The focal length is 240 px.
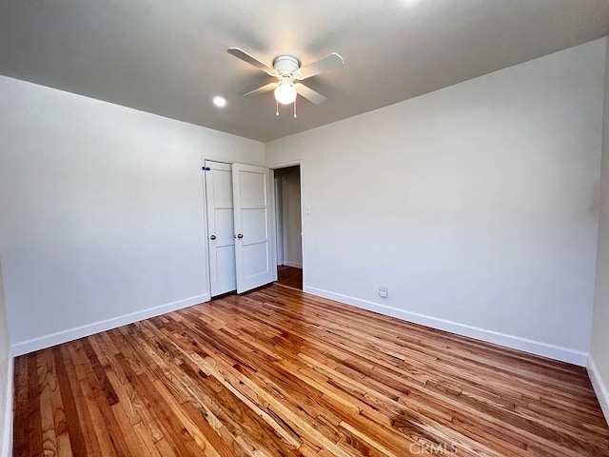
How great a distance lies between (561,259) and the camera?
2088 millimetres

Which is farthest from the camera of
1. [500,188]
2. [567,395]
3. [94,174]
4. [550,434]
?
[94,174]

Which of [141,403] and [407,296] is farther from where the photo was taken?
[407,296]

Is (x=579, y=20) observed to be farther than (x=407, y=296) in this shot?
No

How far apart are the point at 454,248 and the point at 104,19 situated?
3476 millimetres

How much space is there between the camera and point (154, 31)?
171 cm

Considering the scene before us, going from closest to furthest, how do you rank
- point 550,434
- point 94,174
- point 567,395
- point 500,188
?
point 550,434, point 567,395, point 500,188, point 94,174

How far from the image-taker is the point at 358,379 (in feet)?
6.46

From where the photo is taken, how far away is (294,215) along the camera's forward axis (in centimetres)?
621

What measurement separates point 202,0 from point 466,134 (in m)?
2.51

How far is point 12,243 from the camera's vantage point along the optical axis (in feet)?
7.62

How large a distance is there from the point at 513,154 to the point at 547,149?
224 mm

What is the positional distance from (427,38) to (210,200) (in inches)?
128

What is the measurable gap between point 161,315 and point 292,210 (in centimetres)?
375

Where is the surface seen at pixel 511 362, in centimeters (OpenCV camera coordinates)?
(181, 117, 214)

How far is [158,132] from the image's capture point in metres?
3.23

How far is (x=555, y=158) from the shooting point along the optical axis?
2072mm

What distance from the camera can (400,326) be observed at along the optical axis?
286 cm

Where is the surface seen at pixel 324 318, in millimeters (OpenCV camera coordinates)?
(260, 1142, 3100)

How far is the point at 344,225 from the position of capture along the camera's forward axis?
11.6ft

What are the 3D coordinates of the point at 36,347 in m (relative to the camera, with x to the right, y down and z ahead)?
(-2.68, 1.19, 2.44)

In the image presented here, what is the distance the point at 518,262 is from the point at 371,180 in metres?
1.73

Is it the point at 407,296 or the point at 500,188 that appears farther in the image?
the point at 407,296
